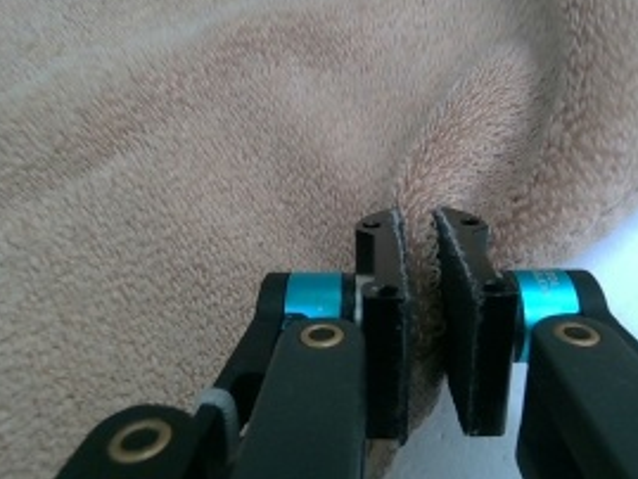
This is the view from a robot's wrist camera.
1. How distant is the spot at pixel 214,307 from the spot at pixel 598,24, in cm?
9.4
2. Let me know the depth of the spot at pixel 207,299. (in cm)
10.0
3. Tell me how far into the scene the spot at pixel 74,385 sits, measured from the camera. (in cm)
10.3
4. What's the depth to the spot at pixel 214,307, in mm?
99
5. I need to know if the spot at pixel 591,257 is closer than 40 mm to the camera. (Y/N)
N.
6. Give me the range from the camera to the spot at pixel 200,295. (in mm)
101
